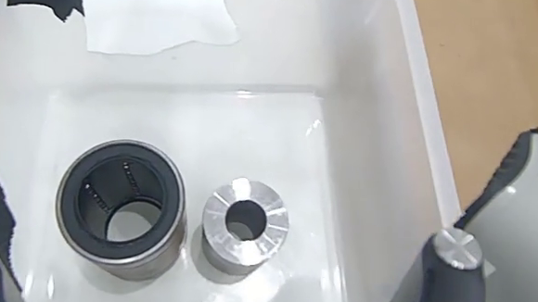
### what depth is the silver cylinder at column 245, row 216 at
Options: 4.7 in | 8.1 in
8.1 in

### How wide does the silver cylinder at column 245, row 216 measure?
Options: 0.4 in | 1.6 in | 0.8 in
1.6 in

